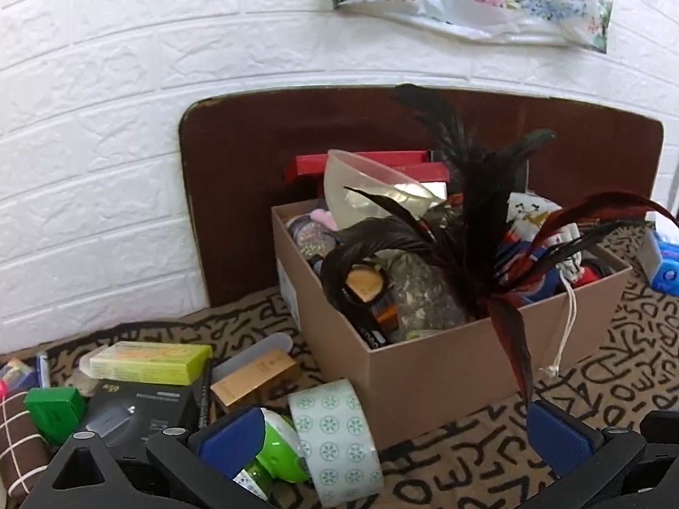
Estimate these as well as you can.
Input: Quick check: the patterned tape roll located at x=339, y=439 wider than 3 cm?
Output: yes
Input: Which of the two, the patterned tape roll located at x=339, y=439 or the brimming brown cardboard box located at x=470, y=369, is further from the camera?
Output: brimming brown cardboard box
